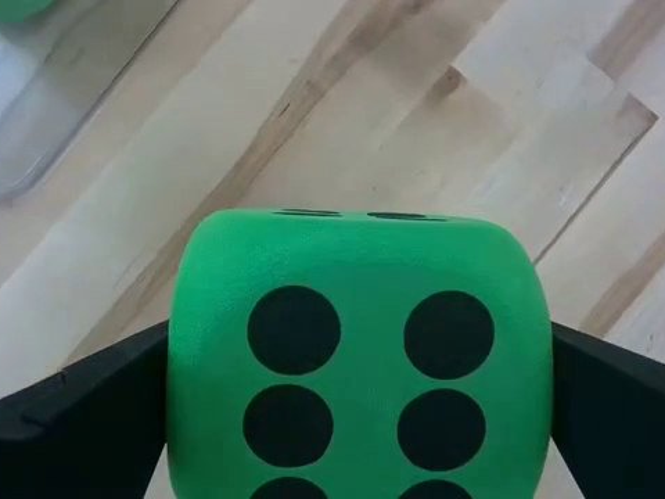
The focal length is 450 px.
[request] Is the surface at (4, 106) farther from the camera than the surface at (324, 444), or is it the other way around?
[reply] the surface at (4, 106)
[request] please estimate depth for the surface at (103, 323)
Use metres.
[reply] roughly 0.195 m
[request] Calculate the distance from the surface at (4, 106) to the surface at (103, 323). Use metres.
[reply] roughly 0.109 m
